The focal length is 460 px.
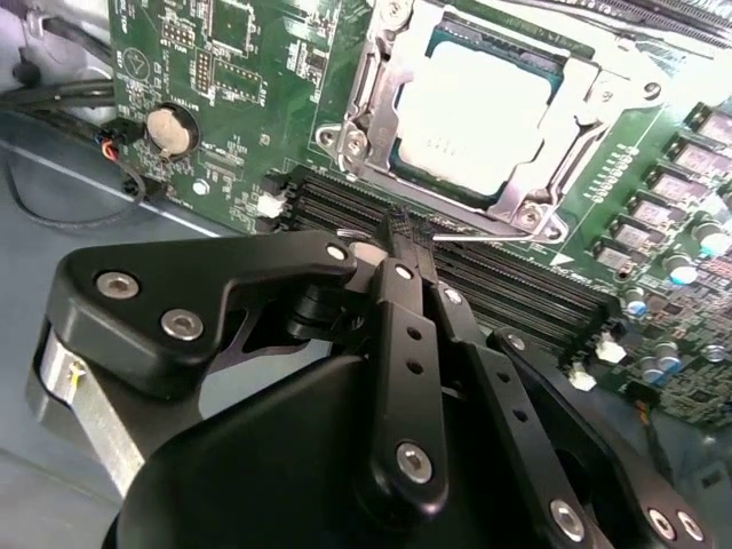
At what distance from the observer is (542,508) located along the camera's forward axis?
0.209 feet

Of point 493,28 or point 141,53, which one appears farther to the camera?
point 141,53

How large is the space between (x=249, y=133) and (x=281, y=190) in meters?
0.029

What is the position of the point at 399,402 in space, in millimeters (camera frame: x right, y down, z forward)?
(6, 20, 72)

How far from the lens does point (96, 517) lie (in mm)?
122

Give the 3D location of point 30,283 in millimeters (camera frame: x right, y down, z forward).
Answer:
(-125, 4, 168)

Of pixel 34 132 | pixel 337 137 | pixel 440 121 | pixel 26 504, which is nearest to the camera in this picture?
pixel 26 504

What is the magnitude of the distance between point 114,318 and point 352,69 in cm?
12.6

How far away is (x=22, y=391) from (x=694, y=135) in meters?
0.223

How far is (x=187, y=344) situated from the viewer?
6.8 cm

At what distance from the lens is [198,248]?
3.49 inches

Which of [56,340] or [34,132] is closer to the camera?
[56,340]

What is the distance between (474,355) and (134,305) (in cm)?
6.6

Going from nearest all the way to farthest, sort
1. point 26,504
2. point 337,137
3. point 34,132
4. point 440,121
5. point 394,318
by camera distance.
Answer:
point 394,318
point 26,504
point 440,121
point 337,137
point 34,132

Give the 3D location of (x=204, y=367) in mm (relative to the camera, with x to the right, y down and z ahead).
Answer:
(-25, 15, 70)

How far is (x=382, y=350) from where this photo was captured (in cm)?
8.3

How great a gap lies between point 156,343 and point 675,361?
194 mm

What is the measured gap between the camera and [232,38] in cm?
16.5

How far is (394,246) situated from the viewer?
137 millimetres

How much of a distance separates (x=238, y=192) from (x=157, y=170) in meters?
0.042

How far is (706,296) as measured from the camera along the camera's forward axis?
0.169m

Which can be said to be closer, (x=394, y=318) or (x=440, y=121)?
(x=394, y=318)

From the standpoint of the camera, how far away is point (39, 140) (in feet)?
0.746
